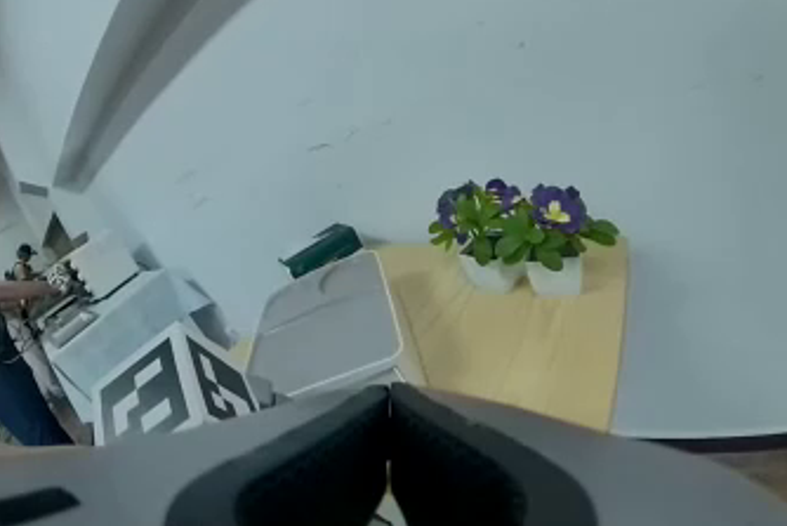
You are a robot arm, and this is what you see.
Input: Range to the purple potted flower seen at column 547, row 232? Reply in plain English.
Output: The distance between the lens and the purple potted flower seen at column 547, row 232 is 355 millimetres.
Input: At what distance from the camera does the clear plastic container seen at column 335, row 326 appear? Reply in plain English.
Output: The clear plastic container seen at column 335, row 326 has a depth from the camera of 412 millimetres.
